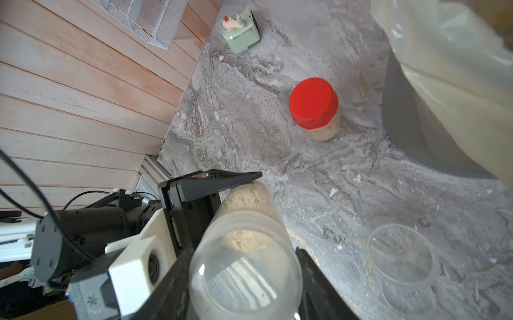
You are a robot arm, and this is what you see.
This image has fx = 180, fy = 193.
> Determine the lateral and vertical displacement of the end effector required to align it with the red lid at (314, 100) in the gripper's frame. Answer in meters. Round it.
It's 0.10 m to the right and 0.04 m up in the gripper's frame.
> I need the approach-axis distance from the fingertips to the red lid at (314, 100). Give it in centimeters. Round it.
21 cm from the fingertips.
